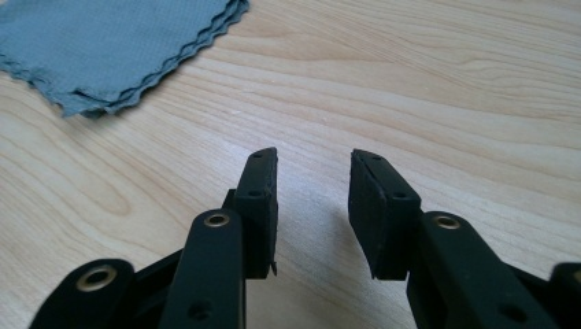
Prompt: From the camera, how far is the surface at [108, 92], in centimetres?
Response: approx. 14.6 cm

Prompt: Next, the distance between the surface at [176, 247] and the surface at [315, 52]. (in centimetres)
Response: approx. 12.3 cm

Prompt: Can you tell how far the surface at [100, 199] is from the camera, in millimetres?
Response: approx. 124 mm

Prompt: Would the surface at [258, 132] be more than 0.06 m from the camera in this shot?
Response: yes

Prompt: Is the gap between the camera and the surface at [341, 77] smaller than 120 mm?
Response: no

